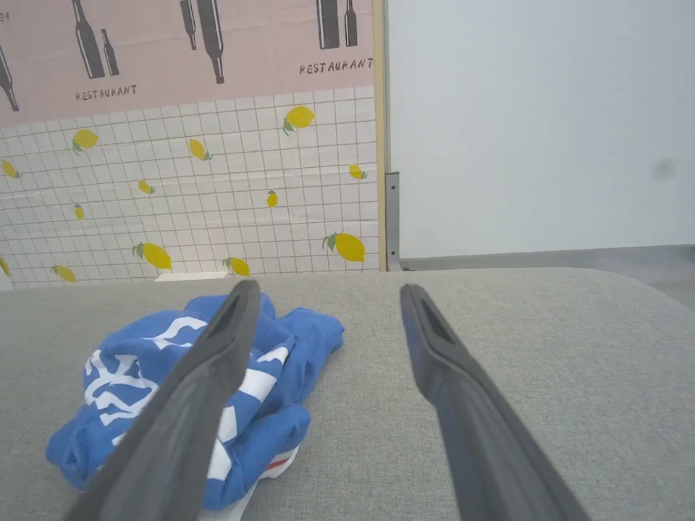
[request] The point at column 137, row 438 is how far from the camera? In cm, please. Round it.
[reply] About 6 centimeters
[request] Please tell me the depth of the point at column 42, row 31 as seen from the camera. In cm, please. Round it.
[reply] About 79 centimeters
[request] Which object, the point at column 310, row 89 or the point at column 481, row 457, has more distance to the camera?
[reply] The point at column 310, row 89
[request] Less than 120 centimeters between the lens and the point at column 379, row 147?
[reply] Yes
